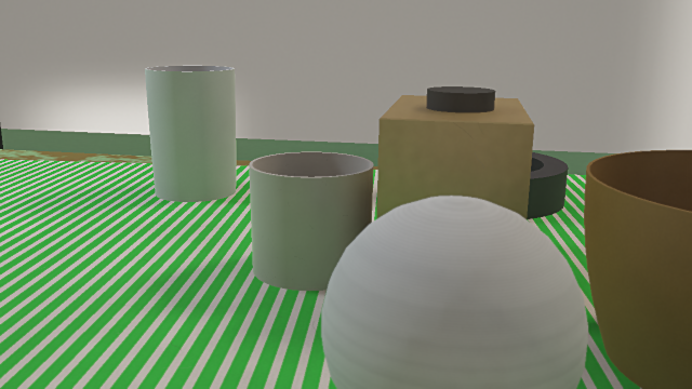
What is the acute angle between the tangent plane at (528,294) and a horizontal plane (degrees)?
51
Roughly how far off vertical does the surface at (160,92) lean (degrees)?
1
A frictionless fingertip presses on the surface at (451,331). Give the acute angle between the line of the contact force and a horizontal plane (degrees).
27
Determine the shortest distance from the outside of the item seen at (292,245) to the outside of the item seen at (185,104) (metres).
0.11
